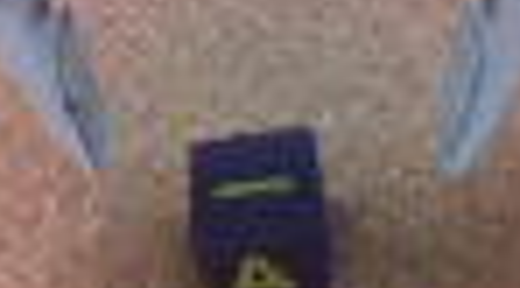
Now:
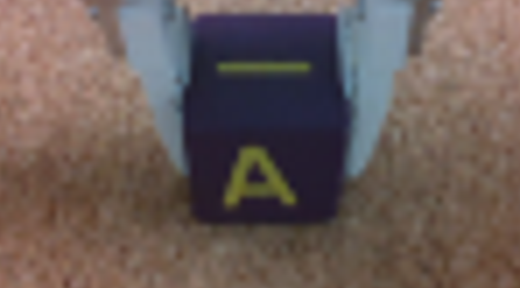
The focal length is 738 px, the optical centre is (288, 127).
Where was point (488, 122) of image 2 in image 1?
[482, 192]
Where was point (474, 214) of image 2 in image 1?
[464, 281]
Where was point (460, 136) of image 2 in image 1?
[456, 207]
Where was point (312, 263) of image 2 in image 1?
out of view
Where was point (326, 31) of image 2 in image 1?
moved
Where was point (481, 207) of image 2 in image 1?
[471, 274]
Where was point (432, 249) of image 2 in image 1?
out of view
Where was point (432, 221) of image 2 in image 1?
out of view
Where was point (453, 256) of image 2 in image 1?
out of view
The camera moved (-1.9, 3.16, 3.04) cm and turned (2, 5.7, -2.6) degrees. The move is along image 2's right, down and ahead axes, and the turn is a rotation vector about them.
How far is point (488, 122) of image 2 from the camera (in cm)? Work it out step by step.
In image 1: (482, 192)
Lens distortion: small
With the camera's turn undone = (482, 192) rotated by (-2, -5.7, 2.6) degrees = (402, 223)
Parallax in y = 223 - 122 = 101 px
Pixels from centre = 223 - 127 = 96 px
Depth = (focal length * move down - pixels from centre * move ahead) / parallax = (738 * 3.16 - 96 * 3.04) / 101 = (2332.08 - 291.84) / 101 = 2040.24 / 101 = 20.2 cm
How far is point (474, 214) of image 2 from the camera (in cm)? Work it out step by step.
In image 1: (464, 281)
Lens distortion: small
With the camera's turn undone = (464, 281) rotated by (-2, -5.7, 2.6) degrees = (381, 311)
Parallax in y = 311 - 214 = 97 px
Pixels from centre = 311 - 127 = 184 px
Depth = (focal length * move down - pixels from centre * move ahead) / parallax = (738 * 3.16 - 184 * 3.04) / 97 = (2332.08 - 559.36) / 97 = 1772.72 / 97 = 18.3 cm
